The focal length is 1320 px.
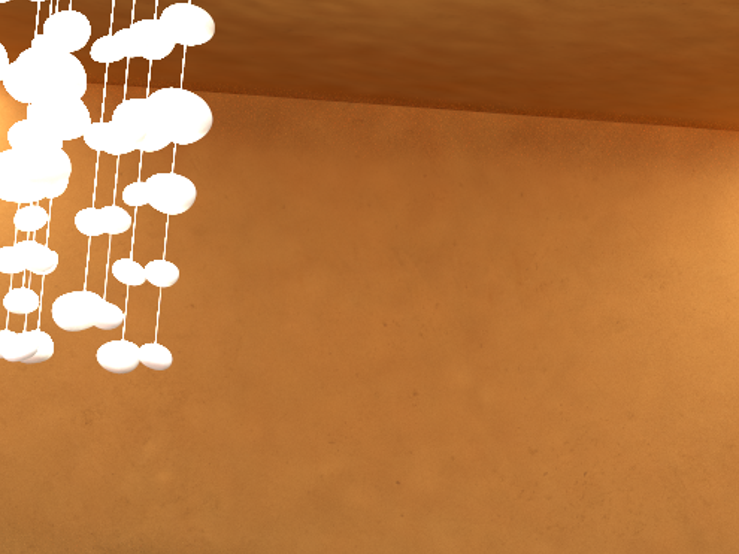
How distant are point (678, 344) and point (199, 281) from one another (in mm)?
2807

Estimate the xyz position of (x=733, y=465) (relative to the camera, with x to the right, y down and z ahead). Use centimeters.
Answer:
(204, 105, 736)

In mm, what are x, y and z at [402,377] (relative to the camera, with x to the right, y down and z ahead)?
(191, 582, 7667)

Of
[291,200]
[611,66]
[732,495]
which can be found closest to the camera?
[611,66]

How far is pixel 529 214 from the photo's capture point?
7.62 m

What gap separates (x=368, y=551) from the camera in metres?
7.63

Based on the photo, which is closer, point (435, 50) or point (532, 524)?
point (435, 50)

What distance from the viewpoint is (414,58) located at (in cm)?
648

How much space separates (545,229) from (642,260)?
1.88 feet

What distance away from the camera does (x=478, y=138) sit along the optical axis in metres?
7.69

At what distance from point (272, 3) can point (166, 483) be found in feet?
10.8

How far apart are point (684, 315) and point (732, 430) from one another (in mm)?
694

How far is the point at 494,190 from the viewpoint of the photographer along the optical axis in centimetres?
766

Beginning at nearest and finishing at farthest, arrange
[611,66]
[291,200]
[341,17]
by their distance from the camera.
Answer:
[341,17]
[611,66]
[291,200]

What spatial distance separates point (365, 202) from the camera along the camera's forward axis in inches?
306

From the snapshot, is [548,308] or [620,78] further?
[548,308]

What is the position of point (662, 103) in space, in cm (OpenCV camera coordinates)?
(152, -89, 694)

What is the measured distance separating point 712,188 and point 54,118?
5.01m

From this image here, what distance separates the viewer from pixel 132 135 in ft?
9.50

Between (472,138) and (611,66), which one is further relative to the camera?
(472,138)

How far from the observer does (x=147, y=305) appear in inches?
312

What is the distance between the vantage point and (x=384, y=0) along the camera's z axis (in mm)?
5456

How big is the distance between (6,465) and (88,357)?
2.75 feet
